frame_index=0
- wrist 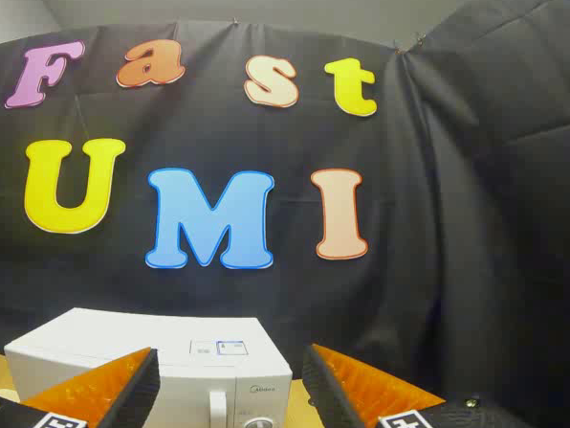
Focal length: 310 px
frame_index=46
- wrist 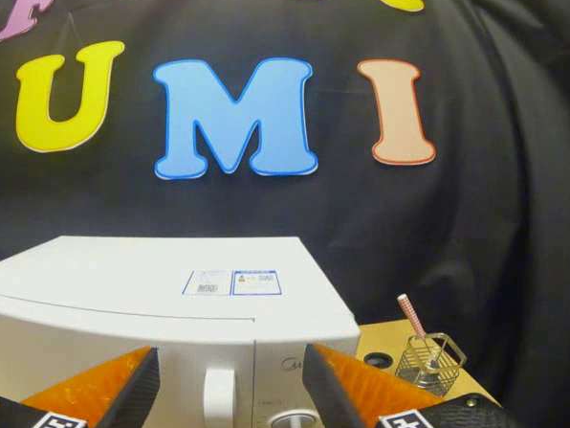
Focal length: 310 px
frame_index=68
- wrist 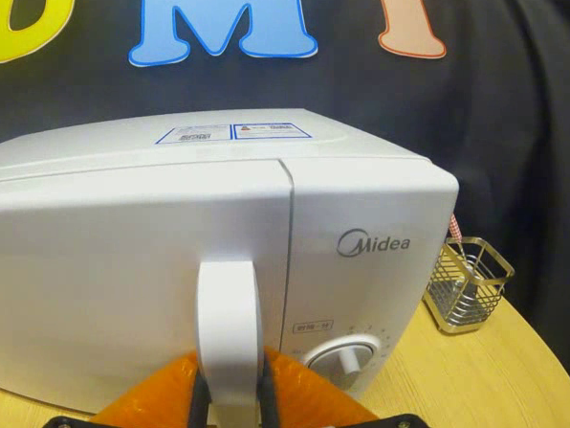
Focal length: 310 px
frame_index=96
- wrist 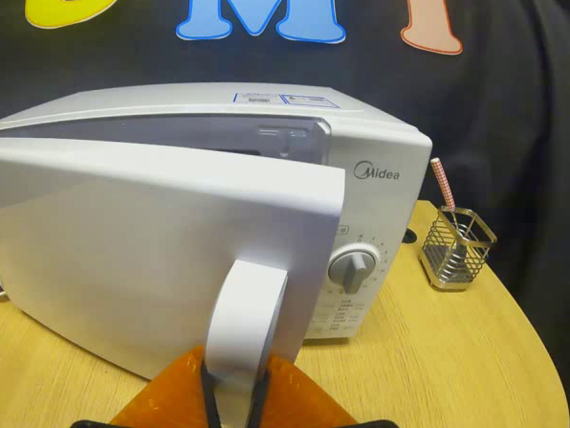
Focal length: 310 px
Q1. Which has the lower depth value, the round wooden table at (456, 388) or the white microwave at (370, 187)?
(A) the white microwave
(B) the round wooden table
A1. A

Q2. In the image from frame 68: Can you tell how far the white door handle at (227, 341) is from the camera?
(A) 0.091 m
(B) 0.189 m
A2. A

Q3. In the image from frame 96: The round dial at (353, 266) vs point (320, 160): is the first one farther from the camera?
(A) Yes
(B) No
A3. A

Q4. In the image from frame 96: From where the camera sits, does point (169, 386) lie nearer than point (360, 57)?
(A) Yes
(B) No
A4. A

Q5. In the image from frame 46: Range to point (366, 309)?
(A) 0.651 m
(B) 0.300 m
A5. A

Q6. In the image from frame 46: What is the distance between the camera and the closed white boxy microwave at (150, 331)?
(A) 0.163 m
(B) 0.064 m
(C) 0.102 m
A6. A

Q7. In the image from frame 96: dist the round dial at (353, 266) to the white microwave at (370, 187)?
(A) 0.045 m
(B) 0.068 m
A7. B

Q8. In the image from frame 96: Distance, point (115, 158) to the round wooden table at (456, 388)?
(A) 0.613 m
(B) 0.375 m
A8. B

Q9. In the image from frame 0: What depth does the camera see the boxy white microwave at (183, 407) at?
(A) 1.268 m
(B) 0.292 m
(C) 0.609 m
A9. B

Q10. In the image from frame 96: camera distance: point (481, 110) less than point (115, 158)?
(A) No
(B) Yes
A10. A

